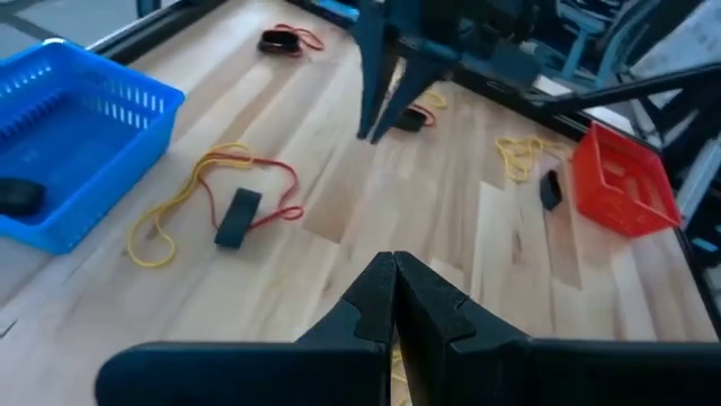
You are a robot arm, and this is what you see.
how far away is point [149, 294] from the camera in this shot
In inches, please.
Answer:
around 10.0 inches
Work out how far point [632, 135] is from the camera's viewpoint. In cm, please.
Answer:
around 62.7 centimetres
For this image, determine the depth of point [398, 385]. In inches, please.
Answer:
around 10.7 inches
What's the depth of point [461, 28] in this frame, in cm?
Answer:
around 22.9 centimetres
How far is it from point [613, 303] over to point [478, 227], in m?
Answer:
around 0.171 metres
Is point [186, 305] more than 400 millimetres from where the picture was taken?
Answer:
nope
